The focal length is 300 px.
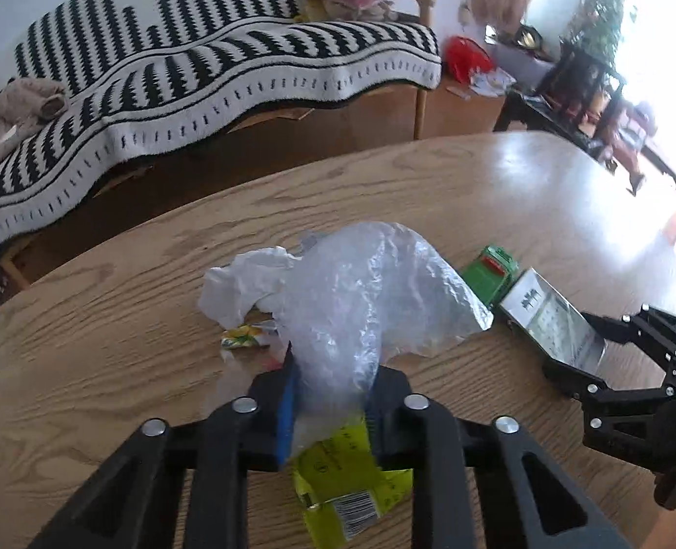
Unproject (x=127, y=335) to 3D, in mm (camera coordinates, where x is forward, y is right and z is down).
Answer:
(194, -168, 50)

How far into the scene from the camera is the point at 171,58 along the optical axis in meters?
0.608

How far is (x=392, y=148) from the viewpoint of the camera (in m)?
0.327

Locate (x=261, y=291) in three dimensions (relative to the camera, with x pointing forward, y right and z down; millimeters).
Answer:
(191, -50, 11)

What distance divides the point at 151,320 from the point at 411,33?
105.3cm

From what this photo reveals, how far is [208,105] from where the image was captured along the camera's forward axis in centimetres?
59.0

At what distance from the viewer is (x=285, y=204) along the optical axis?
0.892ft

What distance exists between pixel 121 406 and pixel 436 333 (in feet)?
0.709

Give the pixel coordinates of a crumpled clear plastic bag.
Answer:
[364, 289]

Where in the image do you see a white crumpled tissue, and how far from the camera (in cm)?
[242,289], 18.9 cm

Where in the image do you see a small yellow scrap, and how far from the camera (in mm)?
(245, 338), 189 mm

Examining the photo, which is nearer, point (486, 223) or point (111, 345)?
point (111, 345)

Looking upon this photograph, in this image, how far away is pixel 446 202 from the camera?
276 mm

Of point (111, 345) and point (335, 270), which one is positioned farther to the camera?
point (111, 345)

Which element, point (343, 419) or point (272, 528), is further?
point (272, 528)

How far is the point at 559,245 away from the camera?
0.249 m

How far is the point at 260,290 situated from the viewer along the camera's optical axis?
19.1 cm

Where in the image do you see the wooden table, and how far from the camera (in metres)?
(106, 347), 0.187 metres

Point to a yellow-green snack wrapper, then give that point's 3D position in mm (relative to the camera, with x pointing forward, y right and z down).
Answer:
(349, 489), at (108, 6, 95)

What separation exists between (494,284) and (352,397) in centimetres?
15.1

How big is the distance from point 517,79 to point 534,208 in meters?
2.490

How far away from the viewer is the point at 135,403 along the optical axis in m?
0.165
